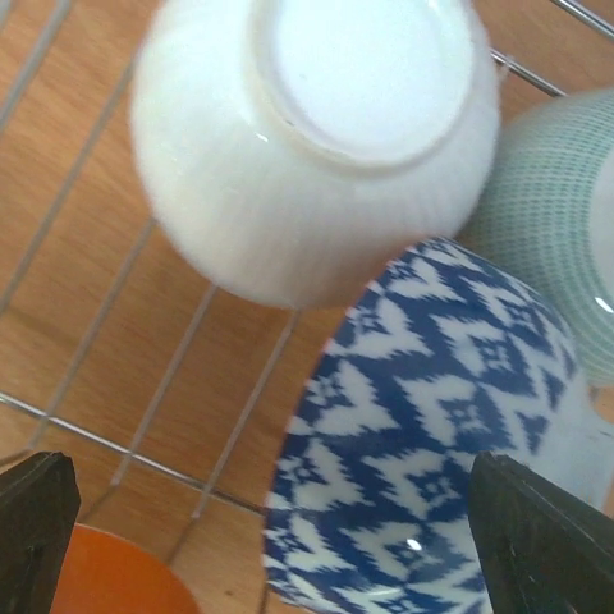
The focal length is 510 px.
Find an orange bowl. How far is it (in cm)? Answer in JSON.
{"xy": [110, 576], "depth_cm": 10.6}
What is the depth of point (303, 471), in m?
0.10
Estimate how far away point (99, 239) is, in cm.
19.2
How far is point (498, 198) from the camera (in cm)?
16.8
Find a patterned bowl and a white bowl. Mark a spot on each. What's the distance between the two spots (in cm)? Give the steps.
Patterned bowl: pixel (450, 363), depth: about 10.3 cm
White bowl: pixel (315, 137), depth: about 11.8 cm
Gap across the image: about 5.8 cm
Depth gap = 11.8 - 10.3 = 1.5 cm
Distance = sqrt(gap across the image^2 + depth gap^2) = sqrt(5.8^2 + 1.5^2) = 6.0 cm
